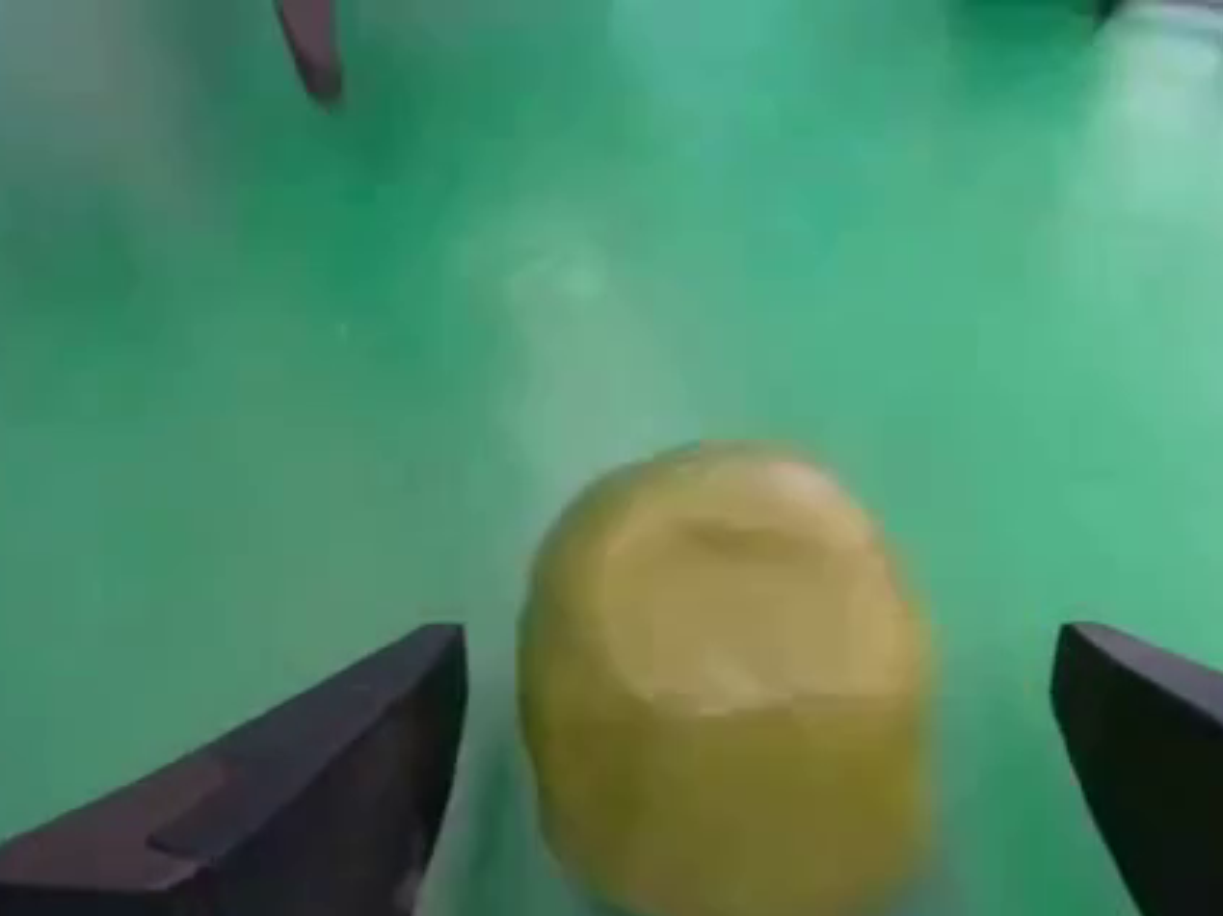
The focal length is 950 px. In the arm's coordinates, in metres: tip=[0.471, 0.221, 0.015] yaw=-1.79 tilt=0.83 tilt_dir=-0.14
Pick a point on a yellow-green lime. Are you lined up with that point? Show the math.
Yellow-green lime: pixel (730, 694)
Going straight down, the gripper lands at: (790, 684)
Gap right in the image ≈ -0.005 m
Gap up in the image ≈ -0.008 m
Image right, in the arm's axes = (cos(yaw), sin(yaw)) = (cos(-1.79), sin(-1.79)) = (-0.217, -0.976)
Image up, in the arm's axes = (-sin(yaw), cos(yaw)) = (0.976, -0.217)
Move = gap right · image right + gap up · image up = -0.005 · (-0.217, -0.976) + (-0.008) · (0.976, -0.217) = (-0.007, 0.007) m
Goal = tip + move = (0.471, 0.221) + (-0.007, 0.007) = (0.464, 0.228) m
Length of the move = √((-0.007)² + 0.007²) = 0.010 m
Lined up (within 0.02 m)? 0.010 < 0.02, so yes
